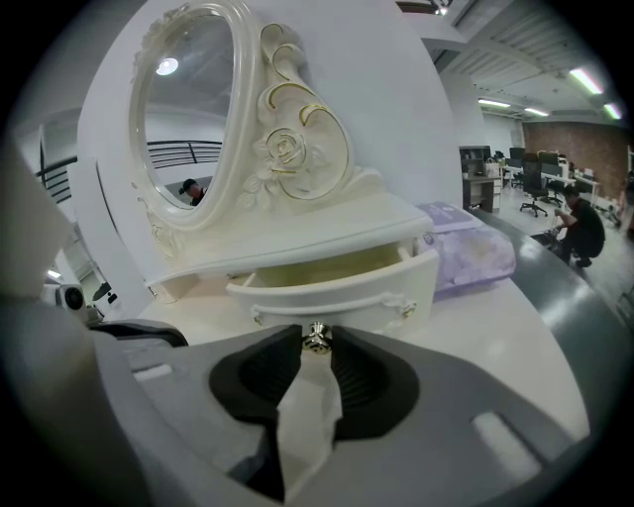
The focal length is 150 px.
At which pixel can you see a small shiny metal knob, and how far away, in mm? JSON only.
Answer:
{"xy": [316, 339], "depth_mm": 101}

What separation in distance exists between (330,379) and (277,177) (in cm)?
27.0

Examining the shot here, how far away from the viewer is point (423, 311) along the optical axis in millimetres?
109

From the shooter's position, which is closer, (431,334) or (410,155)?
(431,334)

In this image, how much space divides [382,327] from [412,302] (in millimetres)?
31

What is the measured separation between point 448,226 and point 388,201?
0.230 ft

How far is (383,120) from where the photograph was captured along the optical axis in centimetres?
16.3

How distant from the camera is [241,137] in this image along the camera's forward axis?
0.594 ft

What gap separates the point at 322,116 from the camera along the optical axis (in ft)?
0.514

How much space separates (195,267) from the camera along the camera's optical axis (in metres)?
0.196

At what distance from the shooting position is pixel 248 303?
0.406ft

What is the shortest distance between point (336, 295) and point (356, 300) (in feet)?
0.049

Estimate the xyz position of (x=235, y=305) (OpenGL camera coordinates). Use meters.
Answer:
(-0.150, -0.094, -0.243)

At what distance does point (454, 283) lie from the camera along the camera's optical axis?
0.352 ft

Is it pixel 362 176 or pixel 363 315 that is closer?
pixel 363 315

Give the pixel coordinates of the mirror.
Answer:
(183, 118)

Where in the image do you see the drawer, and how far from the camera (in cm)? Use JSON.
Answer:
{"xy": [337, 285], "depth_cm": 10.0}

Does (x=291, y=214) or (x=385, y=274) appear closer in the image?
(x=385, y=274)

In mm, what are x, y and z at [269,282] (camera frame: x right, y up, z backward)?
(-55, -33, -165)

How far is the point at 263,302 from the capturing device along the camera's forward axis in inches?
4.64
